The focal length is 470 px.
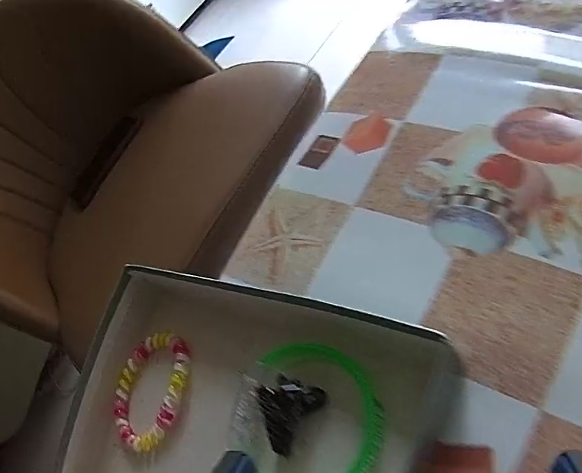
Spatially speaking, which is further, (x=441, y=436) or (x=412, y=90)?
(x=412, y=90)

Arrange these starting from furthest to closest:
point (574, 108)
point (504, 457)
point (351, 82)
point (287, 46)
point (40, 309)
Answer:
1. point (287, 46)
2. point (40, 309)
3. point (351, 82)
4. point (574, 108)
5. point (504, 457)

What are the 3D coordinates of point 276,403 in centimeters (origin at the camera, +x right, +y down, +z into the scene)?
(-0.8, 7.3, 19.9)

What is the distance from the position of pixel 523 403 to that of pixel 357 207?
0.137 meters

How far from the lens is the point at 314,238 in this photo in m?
0.262

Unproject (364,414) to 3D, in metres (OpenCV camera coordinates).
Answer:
(0.029, 0.074, 0.183)

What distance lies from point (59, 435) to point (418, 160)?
136.8cm

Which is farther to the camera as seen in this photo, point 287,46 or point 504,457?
point 287,46

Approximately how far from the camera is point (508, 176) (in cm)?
22.0

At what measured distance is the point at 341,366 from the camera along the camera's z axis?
202 millimetres

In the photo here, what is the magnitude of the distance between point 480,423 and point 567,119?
169 millimetres

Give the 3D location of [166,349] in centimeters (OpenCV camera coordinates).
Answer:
(-7.8, 6.5, 27.5)

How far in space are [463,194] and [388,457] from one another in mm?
134

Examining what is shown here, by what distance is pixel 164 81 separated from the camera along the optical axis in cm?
73.0

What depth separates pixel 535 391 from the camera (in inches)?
6.46

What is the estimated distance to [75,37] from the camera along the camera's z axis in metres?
0.675

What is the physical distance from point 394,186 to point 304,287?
0.241ft

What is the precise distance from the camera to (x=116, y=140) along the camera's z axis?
2.418 ft

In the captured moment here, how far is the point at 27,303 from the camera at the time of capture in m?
0.603

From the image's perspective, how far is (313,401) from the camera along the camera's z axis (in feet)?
0.655

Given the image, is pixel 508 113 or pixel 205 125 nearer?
pixel 508 113

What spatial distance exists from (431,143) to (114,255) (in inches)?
18.07

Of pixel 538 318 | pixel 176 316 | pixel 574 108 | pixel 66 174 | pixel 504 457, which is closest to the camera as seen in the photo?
pixel 504 457
